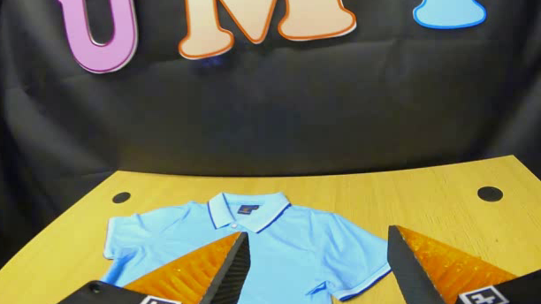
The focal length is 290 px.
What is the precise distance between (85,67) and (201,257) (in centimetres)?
67.1

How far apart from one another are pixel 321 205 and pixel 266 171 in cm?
17.8

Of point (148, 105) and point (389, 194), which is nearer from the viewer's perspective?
point (389, 194)

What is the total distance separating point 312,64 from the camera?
51.5 centimetres

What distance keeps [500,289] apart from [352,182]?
0.529 meters

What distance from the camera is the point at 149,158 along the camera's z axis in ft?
2.343

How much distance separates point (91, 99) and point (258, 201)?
1.663 feet

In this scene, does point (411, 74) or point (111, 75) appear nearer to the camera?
point (411, 74)

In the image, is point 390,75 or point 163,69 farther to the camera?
point 163,69

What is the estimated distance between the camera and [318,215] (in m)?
0.511

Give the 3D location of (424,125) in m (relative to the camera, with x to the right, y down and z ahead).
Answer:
(0.327, -0.055, 0.539)

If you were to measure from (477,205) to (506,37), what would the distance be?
1.386 feet

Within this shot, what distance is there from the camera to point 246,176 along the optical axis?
0.682m

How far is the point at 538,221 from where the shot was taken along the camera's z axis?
30.8 centimetres

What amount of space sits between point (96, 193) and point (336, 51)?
0.730 m

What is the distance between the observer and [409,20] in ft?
1.452

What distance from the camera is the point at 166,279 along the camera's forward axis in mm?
103

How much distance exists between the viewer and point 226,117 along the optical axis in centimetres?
60.2

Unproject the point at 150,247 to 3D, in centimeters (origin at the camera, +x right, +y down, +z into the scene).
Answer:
(-23.1, 21.2, 47.9)

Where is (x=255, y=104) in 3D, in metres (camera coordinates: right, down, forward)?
(-0.031, -0.109, 0.575)

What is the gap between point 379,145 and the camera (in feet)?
1.895
